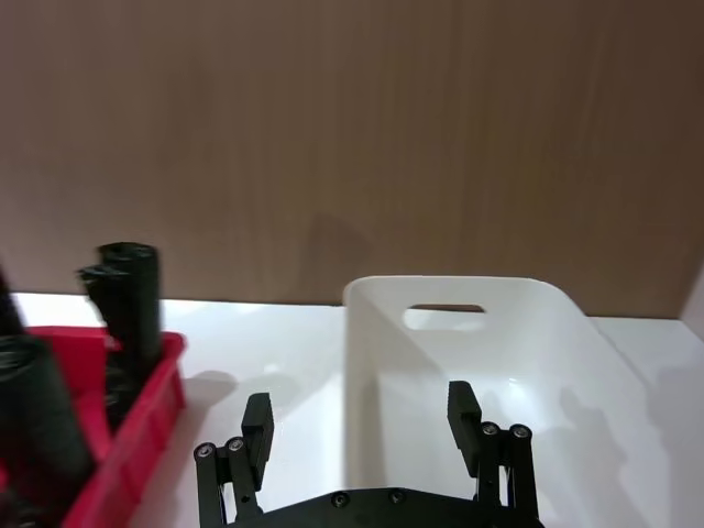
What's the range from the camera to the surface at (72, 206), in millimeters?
520 millimeters

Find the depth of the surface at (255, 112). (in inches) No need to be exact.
18 inches

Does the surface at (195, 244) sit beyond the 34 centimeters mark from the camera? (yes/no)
Yes

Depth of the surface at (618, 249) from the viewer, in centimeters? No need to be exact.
51 centimeters

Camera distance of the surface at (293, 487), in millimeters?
336 millimeters

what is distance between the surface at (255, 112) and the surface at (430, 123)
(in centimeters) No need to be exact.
18 centimeters

